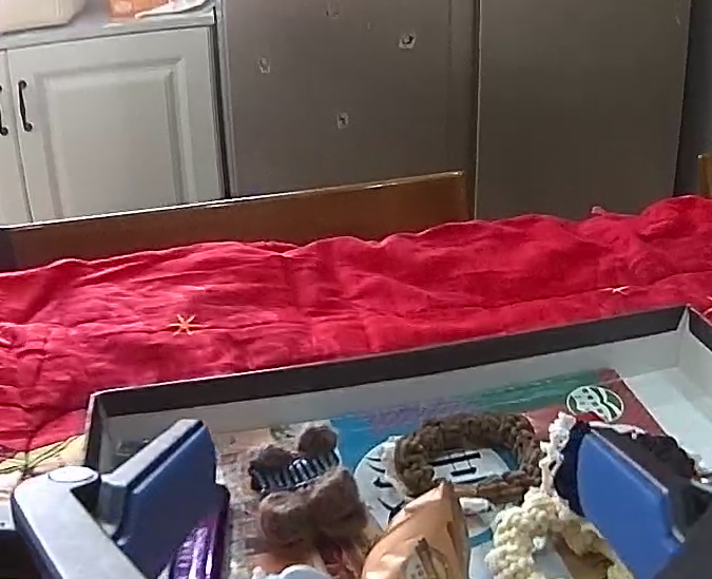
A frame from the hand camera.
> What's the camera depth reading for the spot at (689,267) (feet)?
1.7 feet.
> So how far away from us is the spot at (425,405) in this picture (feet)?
About 1.3 feet.
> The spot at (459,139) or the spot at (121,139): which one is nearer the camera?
Going with the spot at (459,139).
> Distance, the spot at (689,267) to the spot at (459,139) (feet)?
That's roughly 3.1 feet.
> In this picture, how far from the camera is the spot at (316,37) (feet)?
I'd estimate 4.3 feet.
